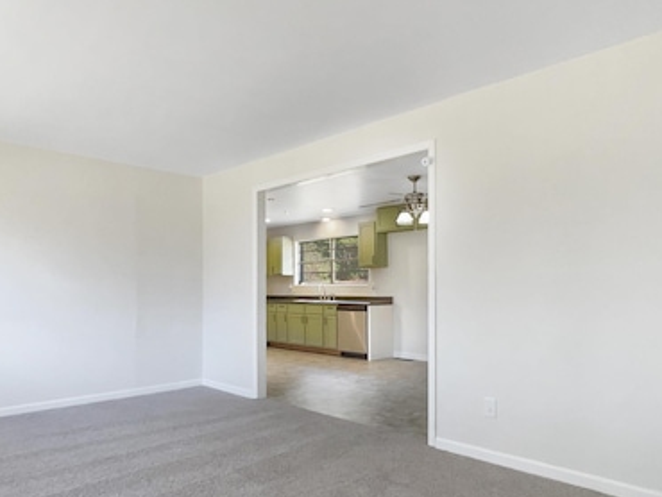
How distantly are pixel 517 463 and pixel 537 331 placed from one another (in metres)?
0.86

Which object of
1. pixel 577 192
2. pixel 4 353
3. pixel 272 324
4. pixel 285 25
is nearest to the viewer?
pixel 285 25

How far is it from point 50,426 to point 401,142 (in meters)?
3.71

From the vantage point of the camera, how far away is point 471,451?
3.43 m

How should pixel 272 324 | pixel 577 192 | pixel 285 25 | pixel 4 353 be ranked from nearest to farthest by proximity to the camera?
pixel 285 25, pixel 577 192, pixel 4 353, pixel 272 324

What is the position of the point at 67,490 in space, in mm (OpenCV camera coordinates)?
(-1529, 1401, 2557)

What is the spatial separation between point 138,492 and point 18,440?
4.91ft

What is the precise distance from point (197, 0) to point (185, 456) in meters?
2.80

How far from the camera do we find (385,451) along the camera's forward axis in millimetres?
3483

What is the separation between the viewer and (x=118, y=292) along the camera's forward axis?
192 inches

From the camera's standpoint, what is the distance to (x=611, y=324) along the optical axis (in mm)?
2951

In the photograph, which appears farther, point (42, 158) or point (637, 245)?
point (42, 158)

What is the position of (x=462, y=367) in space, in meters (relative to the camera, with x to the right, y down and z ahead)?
(0.89, 0.84, 3.51)

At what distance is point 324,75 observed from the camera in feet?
10.4

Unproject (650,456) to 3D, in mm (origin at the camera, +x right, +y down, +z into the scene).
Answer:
(1678, 1126, 2796)

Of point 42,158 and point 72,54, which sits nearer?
point 72,54

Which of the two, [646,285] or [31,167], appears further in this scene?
[31,167]

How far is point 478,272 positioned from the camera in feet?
11.4

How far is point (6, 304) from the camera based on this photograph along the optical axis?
4.06m

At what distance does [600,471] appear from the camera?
2.94m

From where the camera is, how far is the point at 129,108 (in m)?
3.53

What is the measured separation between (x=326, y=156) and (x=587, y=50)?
83.9 inches

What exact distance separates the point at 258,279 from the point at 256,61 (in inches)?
103
